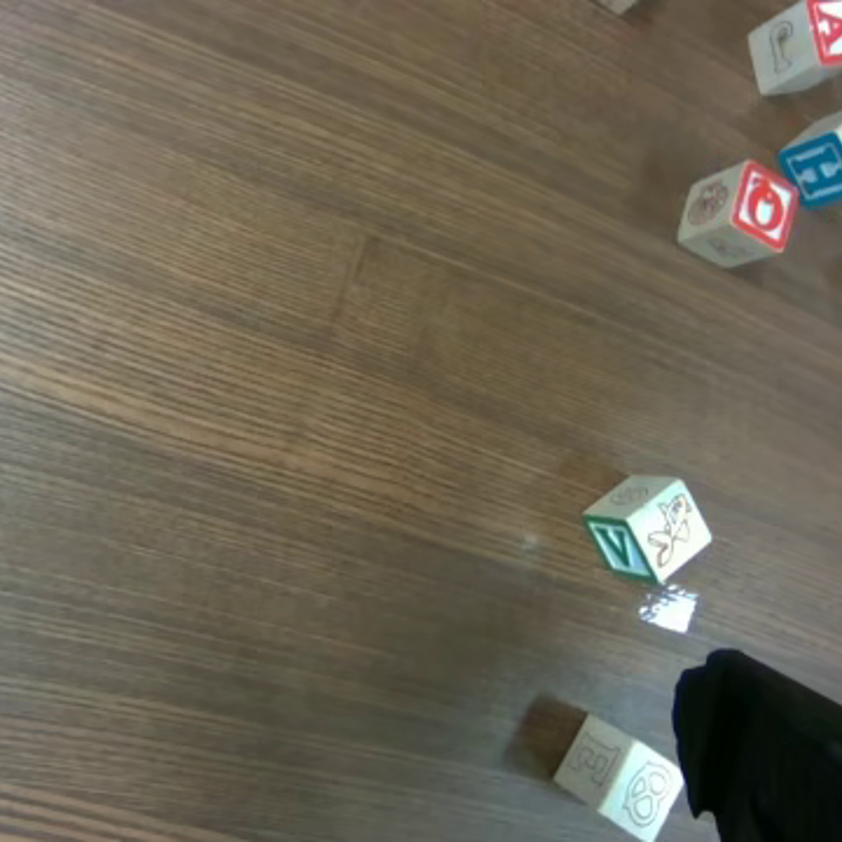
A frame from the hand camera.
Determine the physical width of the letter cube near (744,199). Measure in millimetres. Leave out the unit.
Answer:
41
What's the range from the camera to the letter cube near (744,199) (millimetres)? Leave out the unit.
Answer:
304
